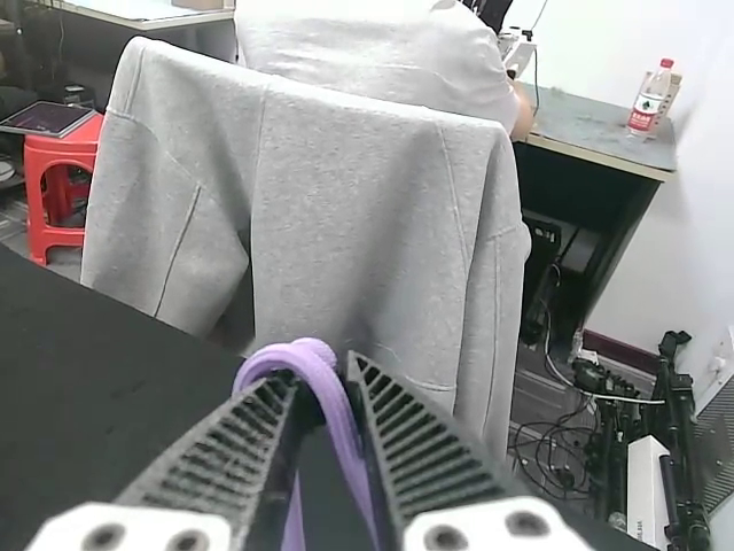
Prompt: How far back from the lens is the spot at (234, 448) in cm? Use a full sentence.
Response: Seen from the camera, the spot at (234, 448) lies at a depth of 9.9 centimetres.

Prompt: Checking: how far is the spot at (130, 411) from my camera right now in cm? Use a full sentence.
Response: The depth of the spot at (130, 411) is 44.6 centimetres.

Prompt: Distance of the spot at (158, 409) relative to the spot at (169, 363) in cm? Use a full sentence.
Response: As the crow flies, the spot at (169, 363) to the spot at (158, 409) is 5.2 centimetres.

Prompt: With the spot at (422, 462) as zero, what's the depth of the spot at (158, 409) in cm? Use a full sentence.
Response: The spot at (158, 409) is farther from the camera than the spot at (422, 462) by 35.8 centimetres.

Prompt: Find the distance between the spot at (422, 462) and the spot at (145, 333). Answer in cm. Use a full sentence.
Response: The Euclidean distance from the spot at (422, 462) to the spot at (145, 333) measures 48.0 centimetres.

